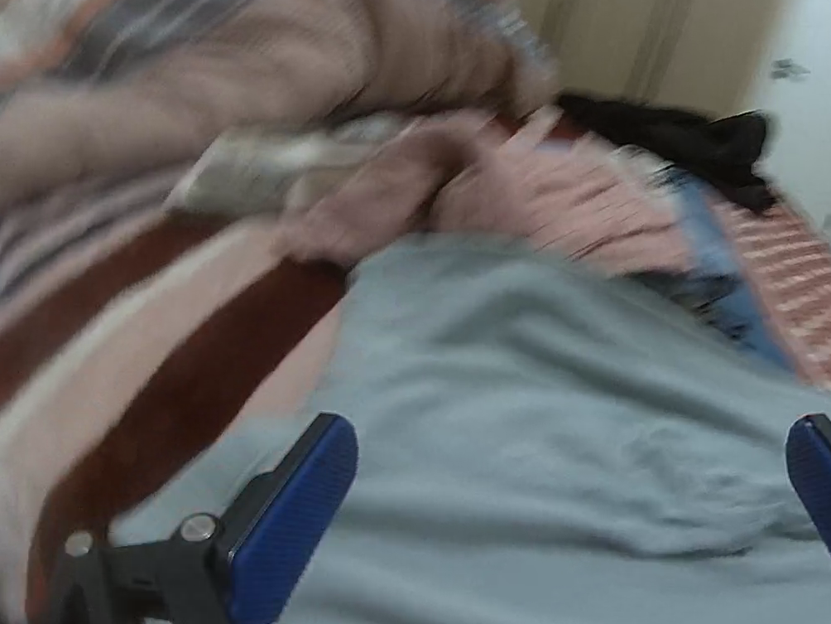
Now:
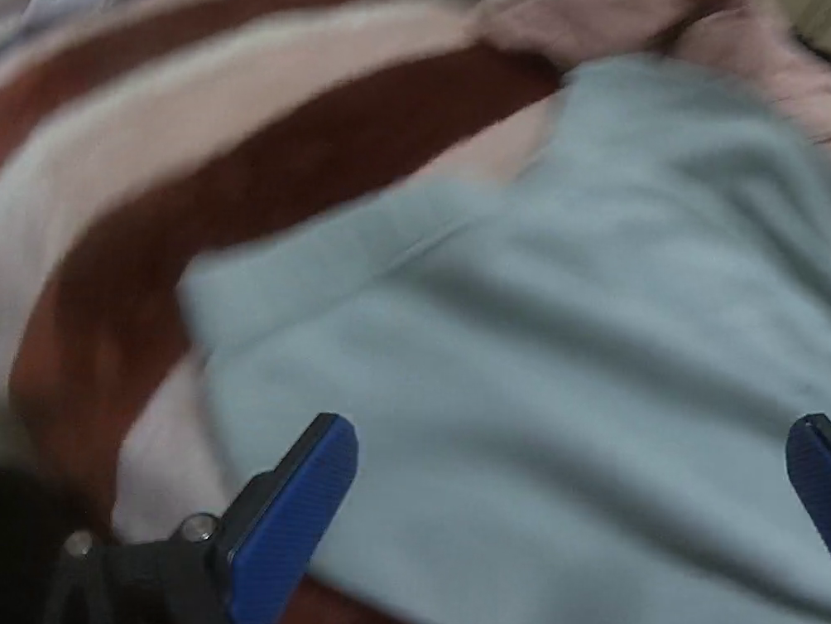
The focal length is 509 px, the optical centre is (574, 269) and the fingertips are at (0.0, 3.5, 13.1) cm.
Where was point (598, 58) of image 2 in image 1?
[372, 251]
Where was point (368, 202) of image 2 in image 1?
[208, 451]
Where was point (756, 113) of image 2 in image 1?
[508, 257]
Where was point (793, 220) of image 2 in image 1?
[572, 338]
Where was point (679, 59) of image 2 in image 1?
[437, 230]
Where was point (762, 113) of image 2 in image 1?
[514, 254]
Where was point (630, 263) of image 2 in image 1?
[401, 441]
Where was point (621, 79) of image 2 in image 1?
[391, 267]
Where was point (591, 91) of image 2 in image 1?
[367, 288]
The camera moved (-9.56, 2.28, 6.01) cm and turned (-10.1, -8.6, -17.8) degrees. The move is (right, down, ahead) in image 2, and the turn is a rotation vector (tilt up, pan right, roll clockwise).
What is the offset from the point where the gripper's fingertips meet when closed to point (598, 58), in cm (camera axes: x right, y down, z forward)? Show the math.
In image 1: (372, 251)
Lens distortion: too large to triangulate
Depth ≈ 32.6 cm
Right of the camera ≈ 1.6 cm
Down from the camera ≈ -14.4 cm
From the fingertips = (right, down, depth) − fingertips = (1.6, -14.4, 32.6) − (0.0, 3.5, 13.1) = (1.6, -17.9, 19.5) cm
Would the fingertips close on that exact spot? no
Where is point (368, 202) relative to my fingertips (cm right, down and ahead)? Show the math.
In image 1: (208, 451)
Lens distortion: too large to triangulate
Depth ≈ 16.1 cm
Right of the camera ≈ -6.9 cm
Down from the camera ≈ -2.3 cm
From the fingertips = (right, down, depth) − fingertips = (-6.9, -2.3, 16.1) − (0.0, 3.5, 13.1) = (-6.9, -5.8, 3.0) cm
Would the fingertips close on that exact spot? no
